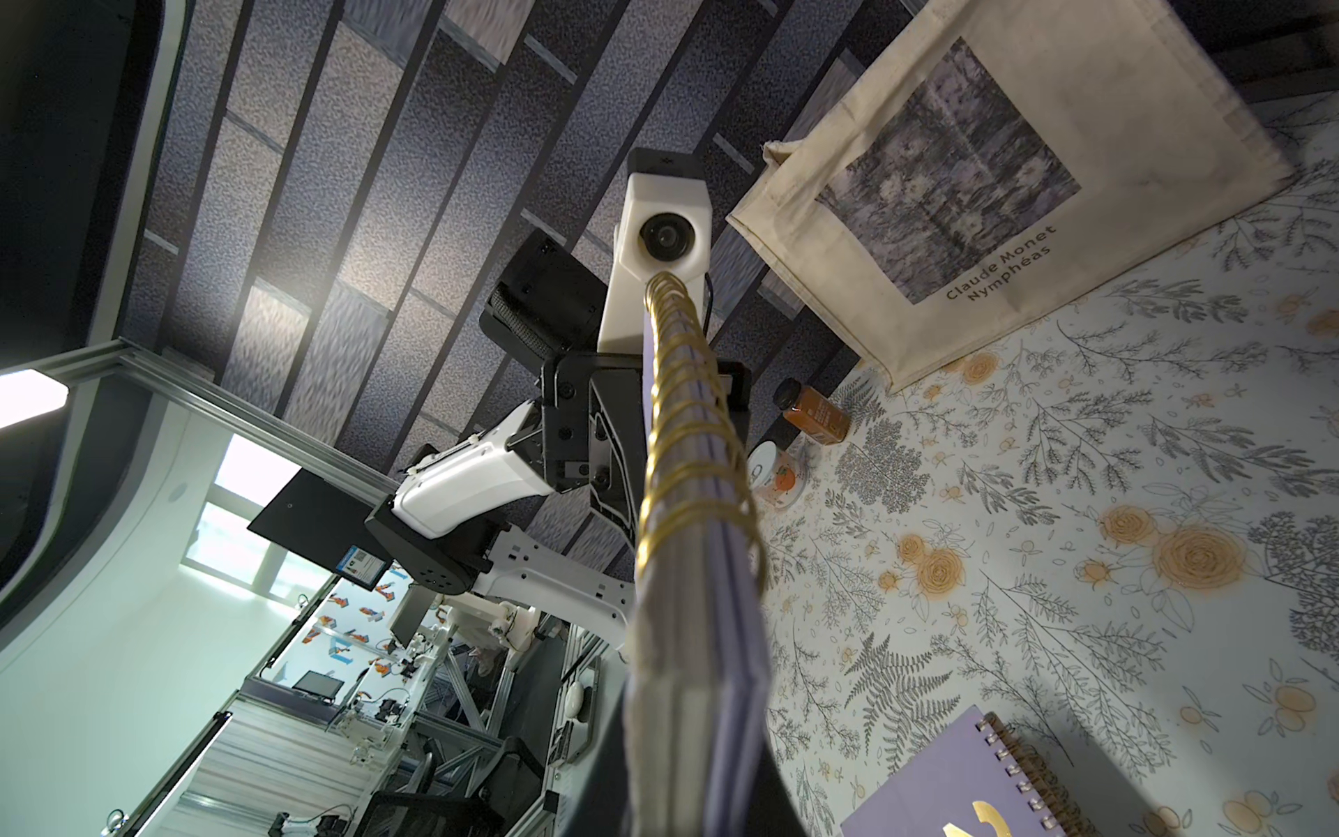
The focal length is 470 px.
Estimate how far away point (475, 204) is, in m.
0.652
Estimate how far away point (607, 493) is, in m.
0.223
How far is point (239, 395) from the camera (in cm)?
74.8
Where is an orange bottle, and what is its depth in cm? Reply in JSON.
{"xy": [802, 402], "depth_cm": 62.9}
